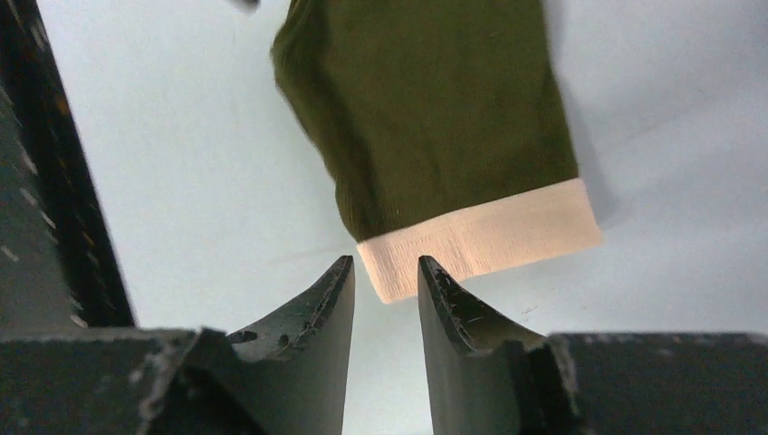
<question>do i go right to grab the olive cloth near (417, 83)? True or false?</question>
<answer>True.</answer>
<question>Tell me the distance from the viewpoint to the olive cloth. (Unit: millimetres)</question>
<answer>About 217 millimetres.</answer>
